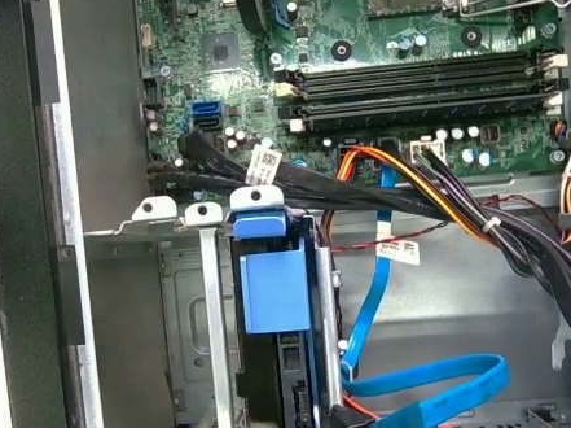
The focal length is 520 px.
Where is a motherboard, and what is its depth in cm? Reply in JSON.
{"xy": [310, 55], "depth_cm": 30.4}
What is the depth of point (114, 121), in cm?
25.3
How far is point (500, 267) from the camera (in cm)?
32.1
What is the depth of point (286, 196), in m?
0.24
